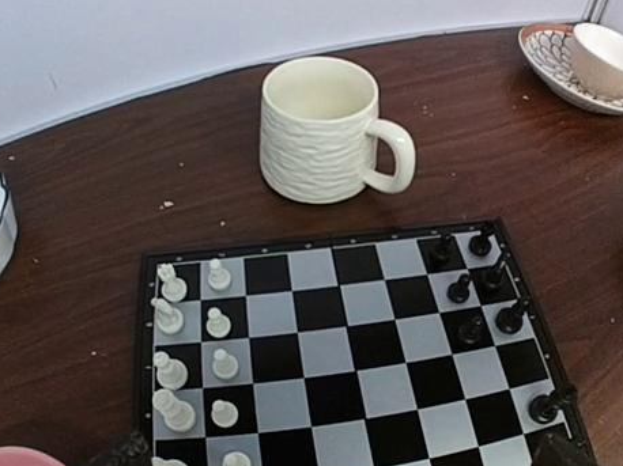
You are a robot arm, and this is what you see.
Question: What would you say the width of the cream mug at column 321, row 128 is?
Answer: Approximately 10.9 centimetres.

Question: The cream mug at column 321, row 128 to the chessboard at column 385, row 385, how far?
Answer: Approximately 17.9 centimetres.

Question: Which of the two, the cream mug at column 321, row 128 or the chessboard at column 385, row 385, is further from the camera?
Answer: The cream mug.

